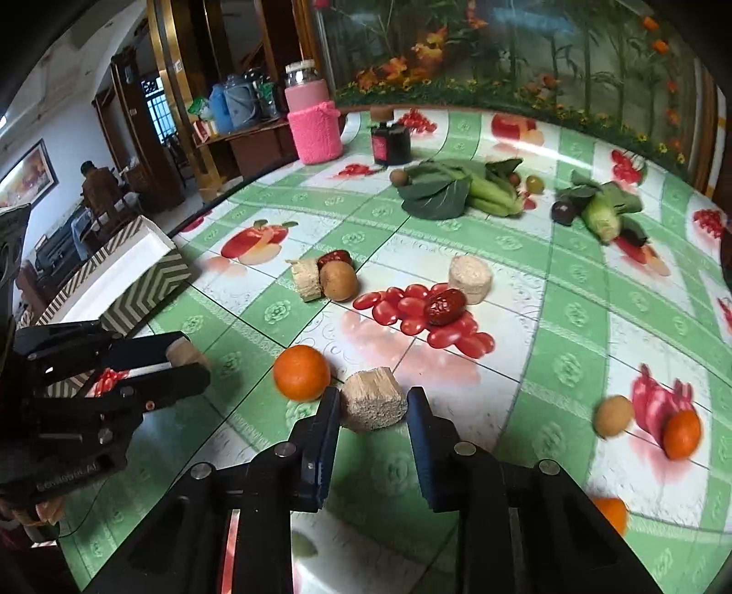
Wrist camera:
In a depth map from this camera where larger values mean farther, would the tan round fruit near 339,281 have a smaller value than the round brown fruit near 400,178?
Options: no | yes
yes
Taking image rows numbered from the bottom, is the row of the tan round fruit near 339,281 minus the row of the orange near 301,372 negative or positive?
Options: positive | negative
positive
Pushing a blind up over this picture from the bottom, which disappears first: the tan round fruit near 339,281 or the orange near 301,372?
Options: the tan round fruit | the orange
the orange
